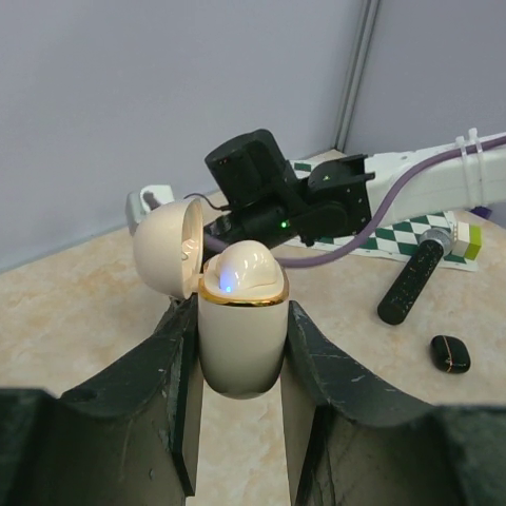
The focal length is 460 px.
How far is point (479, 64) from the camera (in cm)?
85.9
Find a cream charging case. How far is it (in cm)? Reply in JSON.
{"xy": [240, 287], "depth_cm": 10.7}
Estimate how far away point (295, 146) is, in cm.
103.1
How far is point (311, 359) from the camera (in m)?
0.093
